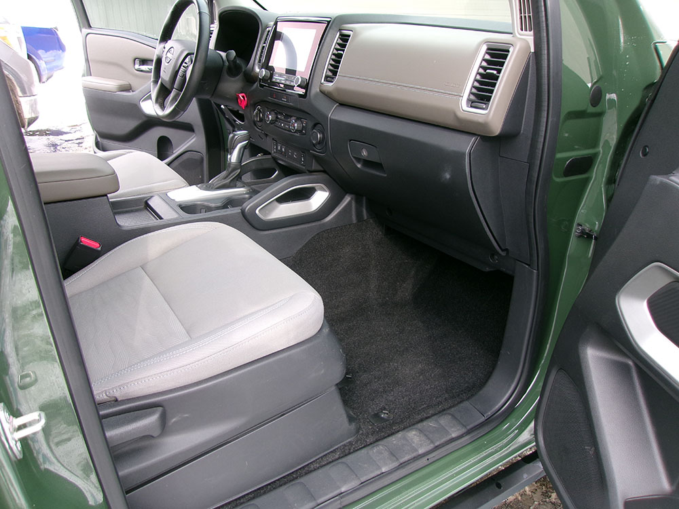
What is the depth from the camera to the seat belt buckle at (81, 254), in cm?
110.5
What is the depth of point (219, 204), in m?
1.333
